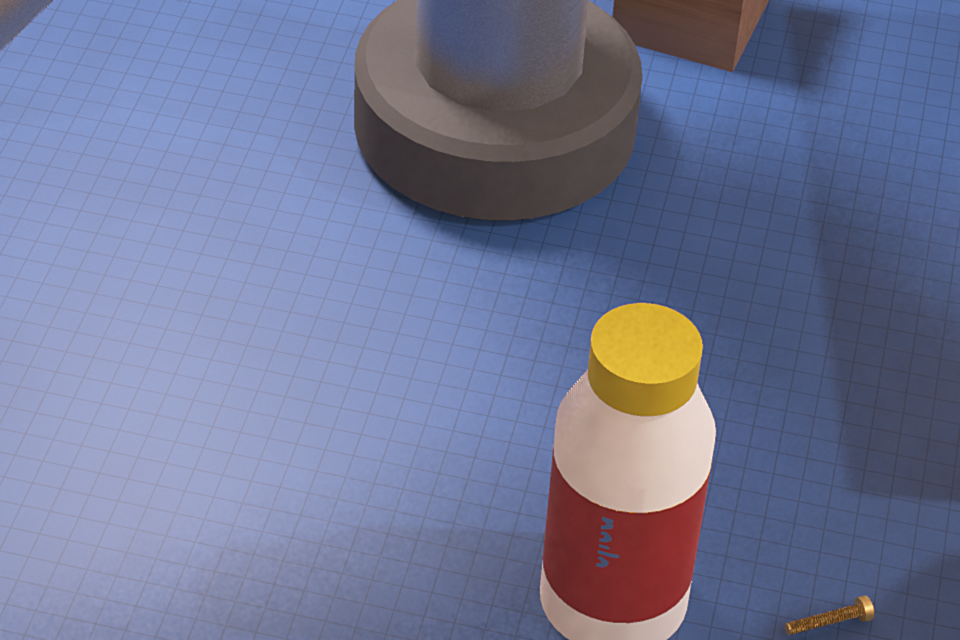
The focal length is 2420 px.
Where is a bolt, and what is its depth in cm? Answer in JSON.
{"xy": [833, 616], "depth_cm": 71.8}
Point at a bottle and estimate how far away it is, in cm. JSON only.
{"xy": [628, 481], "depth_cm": 65.7}
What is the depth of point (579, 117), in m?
0.827
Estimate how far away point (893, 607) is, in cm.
72.8
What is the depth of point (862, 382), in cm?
79.3
